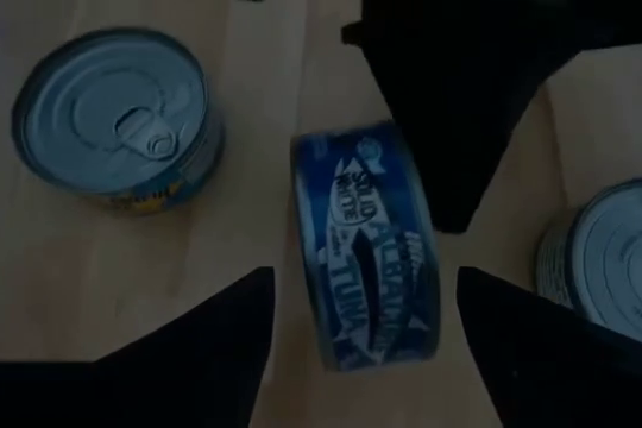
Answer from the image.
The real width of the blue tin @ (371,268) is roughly 36 mm.
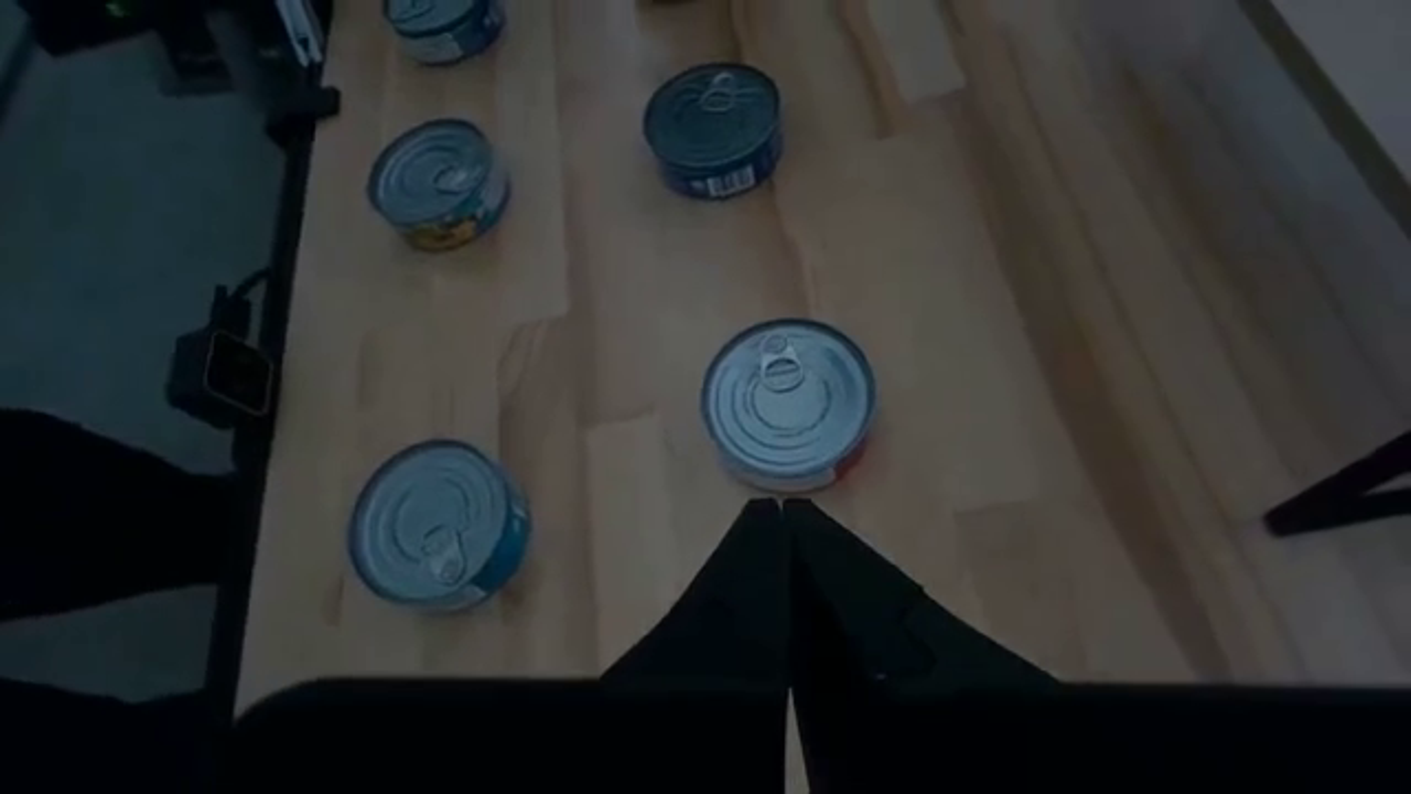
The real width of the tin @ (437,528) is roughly 84 mm.
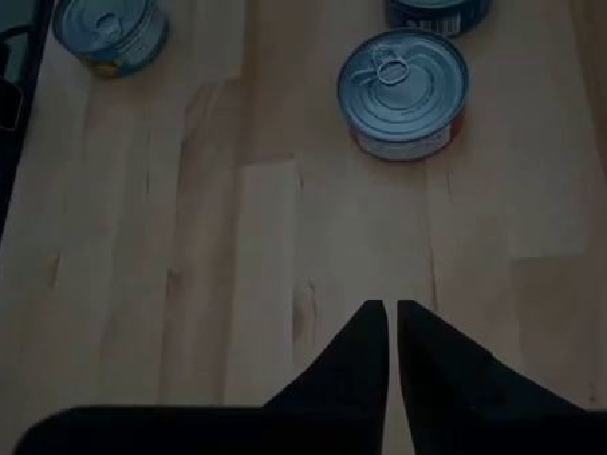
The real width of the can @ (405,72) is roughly 83 mm.
